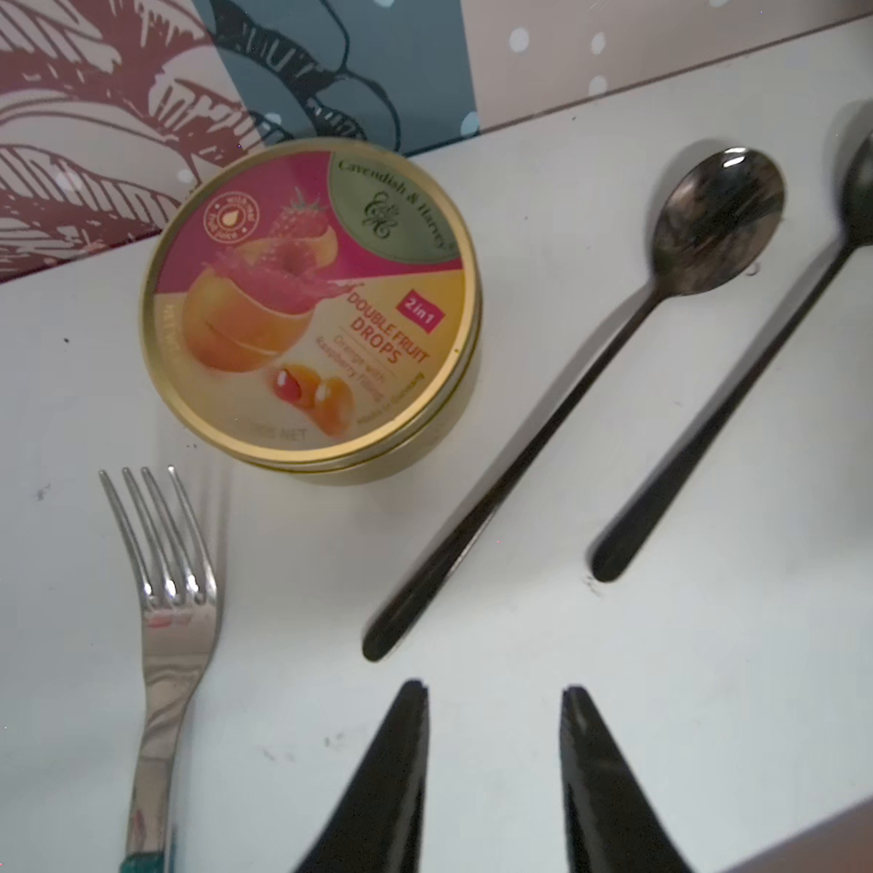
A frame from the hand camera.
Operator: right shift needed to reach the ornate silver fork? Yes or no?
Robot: no
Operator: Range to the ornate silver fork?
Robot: Around 159mm.
